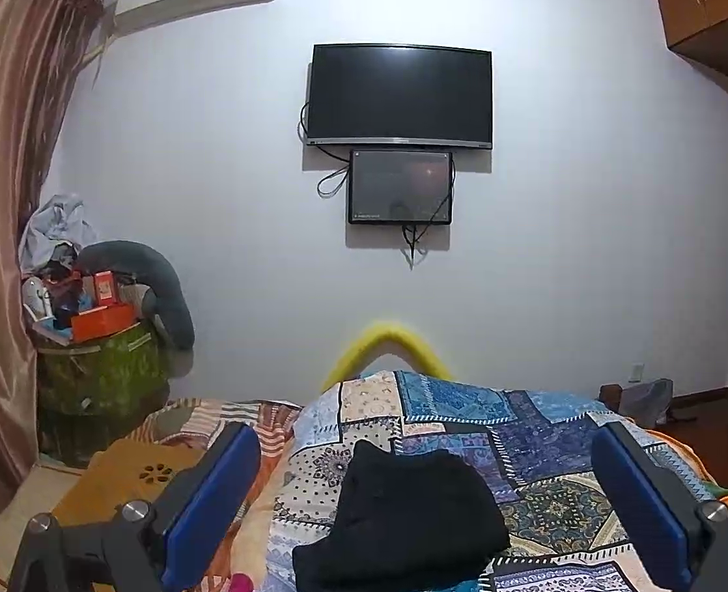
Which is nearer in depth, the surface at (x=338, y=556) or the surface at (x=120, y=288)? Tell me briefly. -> Pretty sure it's the surface at (x=338, y=556).
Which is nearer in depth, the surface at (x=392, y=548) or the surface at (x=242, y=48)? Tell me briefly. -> Pretty sure it's the surface at (x=392, y=548).
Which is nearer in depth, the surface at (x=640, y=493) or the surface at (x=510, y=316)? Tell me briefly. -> Pretty sure it's the surface at (x=640, y=493).
